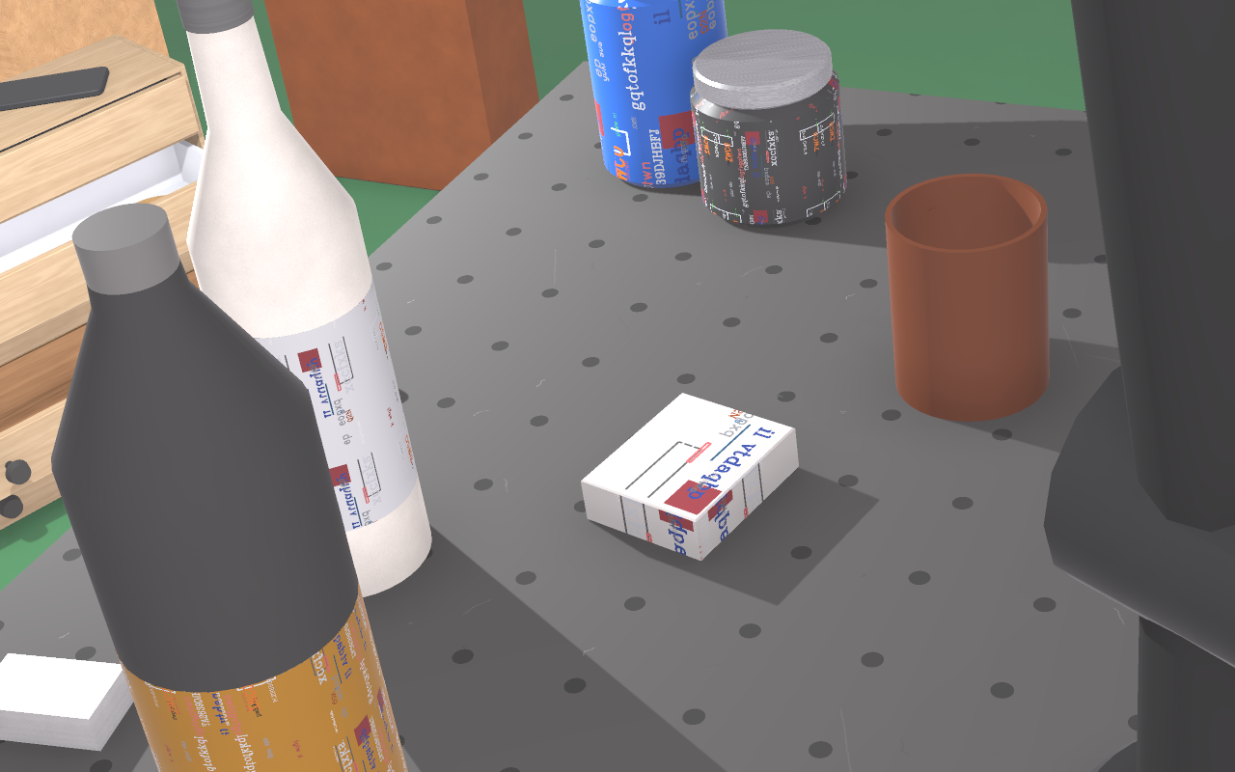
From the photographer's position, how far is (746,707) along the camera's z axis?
860mm

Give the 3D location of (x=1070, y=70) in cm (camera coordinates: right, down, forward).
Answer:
(66.2, -46.0, 292.3)

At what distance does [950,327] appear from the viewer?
3.225 feet

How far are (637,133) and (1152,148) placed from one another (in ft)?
2.401

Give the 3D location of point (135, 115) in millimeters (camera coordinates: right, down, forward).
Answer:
(-551, -310, 2288)

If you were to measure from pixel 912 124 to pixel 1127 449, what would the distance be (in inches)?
26.96

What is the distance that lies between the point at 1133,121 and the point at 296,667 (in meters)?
0.335

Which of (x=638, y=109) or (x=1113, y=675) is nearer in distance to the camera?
(x=1113, y=675)

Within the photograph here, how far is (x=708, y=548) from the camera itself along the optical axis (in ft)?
3.112

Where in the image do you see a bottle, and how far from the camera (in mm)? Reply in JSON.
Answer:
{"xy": [302, 287], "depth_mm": 865}

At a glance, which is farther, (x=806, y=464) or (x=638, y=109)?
(x=638, y=109)

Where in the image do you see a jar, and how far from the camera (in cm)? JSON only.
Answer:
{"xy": [768, 128], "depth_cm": 115.9}

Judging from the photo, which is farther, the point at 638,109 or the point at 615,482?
the point at 638,109

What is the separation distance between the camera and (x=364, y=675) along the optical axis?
71.4cm

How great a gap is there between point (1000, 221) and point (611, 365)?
0.225 metres

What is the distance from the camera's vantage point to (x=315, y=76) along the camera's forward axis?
2852 mm

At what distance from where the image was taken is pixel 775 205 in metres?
1.186

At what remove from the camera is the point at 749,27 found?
3.200m

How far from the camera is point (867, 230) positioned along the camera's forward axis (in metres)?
1.185
